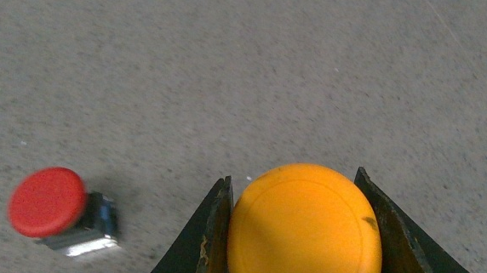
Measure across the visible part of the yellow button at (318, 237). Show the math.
Physical size: about 3.5 cm
Endpoints: (228, 237), (379, 237)
Apparent size = 379 - 228 = 151 px
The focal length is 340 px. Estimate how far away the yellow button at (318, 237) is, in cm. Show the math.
Distance from the camera = focal length * physical size / apparent size = 340 * 3.5 / 151 = 7.9 cm
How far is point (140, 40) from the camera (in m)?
0.347
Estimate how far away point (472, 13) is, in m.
0.422
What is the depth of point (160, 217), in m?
0.248
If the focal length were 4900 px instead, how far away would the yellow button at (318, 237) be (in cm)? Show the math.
Distance from the camera = focal length * physical size / apparent size = 4900 * 3.5 / 151 = 113.6 cm
